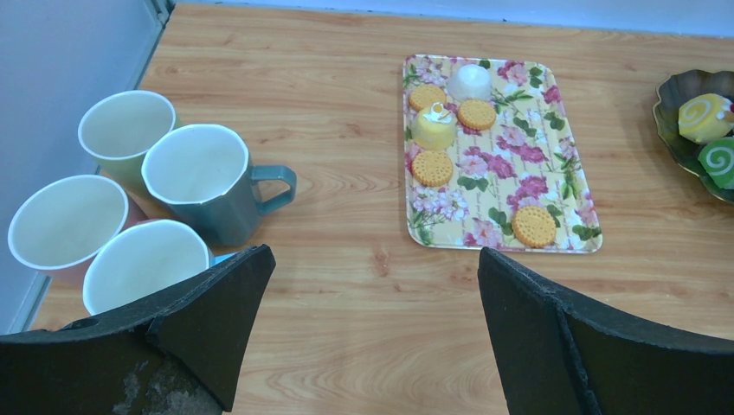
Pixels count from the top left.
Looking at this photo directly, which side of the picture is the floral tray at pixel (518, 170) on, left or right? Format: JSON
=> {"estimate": "right"}
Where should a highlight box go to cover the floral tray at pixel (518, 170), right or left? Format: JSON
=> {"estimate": "right"}
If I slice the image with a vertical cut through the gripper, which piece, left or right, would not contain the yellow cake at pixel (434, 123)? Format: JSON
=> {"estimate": "left"}
